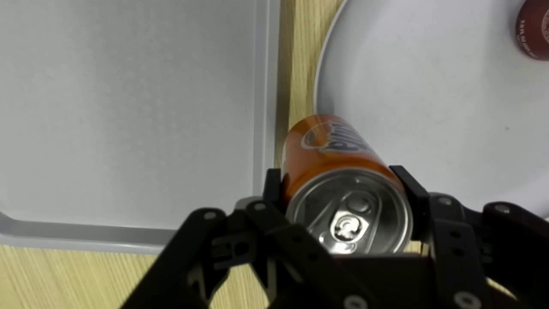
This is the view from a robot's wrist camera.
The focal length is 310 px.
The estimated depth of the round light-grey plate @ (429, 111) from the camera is 26.2 cm.
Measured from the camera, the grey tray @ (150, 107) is 27.3 cm away.
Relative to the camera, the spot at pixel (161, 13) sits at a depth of 24.7 cm.
